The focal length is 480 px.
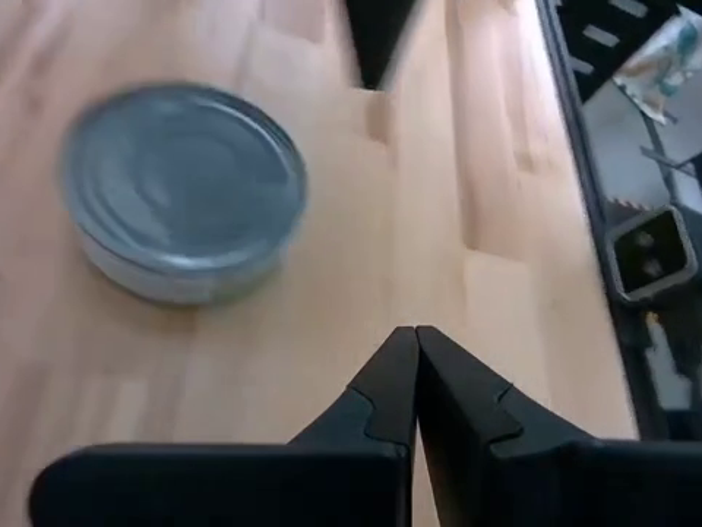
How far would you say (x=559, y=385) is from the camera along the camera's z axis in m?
0.227

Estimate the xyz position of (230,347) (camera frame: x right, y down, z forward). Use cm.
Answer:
(-4.6, 3.2, 18.5)

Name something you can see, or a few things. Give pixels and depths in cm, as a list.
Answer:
- can (183, 191): 17.4 cm

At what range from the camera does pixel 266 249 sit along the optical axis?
0.572 feet

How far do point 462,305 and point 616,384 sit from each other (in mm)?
95

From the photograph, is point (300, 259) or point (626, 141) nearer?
point (300, 259)

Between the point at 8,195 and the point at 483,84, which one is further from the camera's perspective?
the point at 483,84

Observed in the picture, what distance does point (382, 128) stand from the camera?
10.61 inches

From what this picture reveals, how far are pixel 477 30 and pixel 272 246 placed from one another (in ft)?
0.916

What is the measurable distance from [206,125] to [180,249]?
0.179 feet

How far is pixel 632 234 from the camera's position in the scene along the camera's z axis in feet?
0.843

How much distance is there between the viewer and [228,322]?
0.189 m

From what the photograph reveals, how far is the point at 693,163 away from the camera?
2.106m

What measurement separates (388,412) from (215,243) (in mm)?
120

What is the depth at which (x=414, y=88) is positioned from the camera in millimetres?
296

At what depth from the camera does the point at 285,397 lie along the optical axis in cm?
18.3

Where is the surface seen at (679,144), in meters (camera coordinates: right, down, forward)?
(1.583, -0.575, 2.189)

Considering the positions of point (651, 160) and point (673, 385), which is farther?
point (651, 160)
